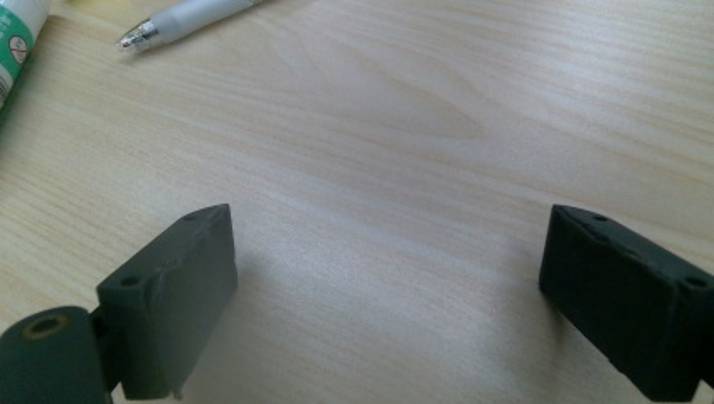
Prompt: Estimate the camera's range to point (411, 42). No need to be exact. Answer in a sentence.
Response: Measured from the camera, point (411, 42) is 147 millimetres away.

Prompt: Of the two, point (199, 100) and point (366, 251), which is closest to the camera? Answer in a sentence.
Response: In the comparison between point (199, 100) and point (366, 251), the closer to the camera is point (366, 251).

Prompt: Check whether point (137, 295) lies at a greater depth than point (403, 211).
Response: No.

Prompt: What's the camera depth reading for point (366, 118)? No need to be exact. Answer in a sentence.
Response: Relative to the camera, point (366, 118) sits at a depth of 129 millimetres.

Prompt: Point (497, 275) — depth? No need to be exact. Answer in a sentence.
Response: From the viewpoint of this photo, point (497, 275) is 103 millimetres away.

